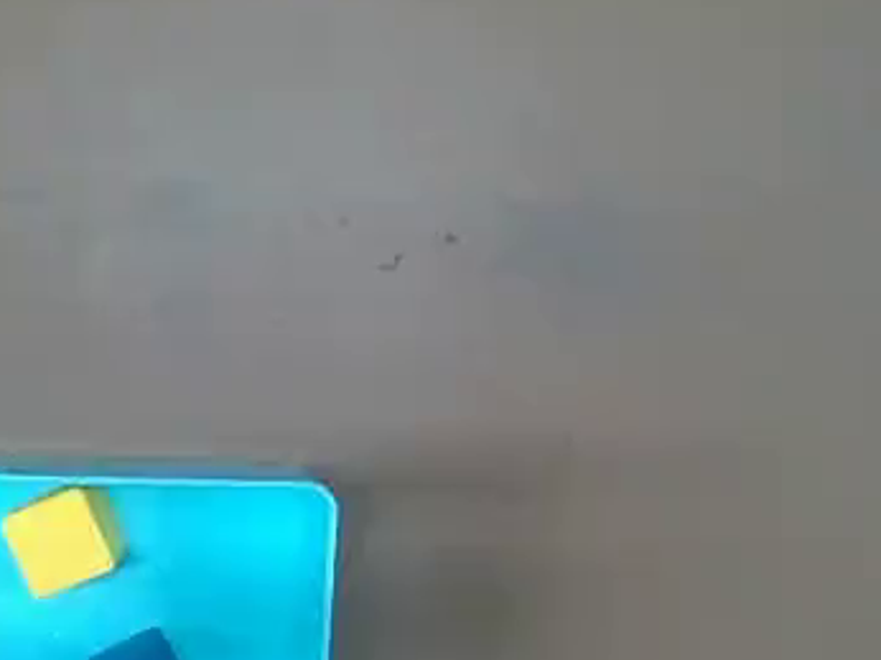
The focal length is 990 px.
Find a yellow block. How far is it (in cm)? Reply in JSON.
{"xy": [64, 538], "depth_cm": 52.9}
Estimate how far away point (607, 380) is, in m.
0.574
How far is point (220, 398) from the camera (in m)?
0.572
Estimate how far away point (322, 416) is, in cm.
57.5
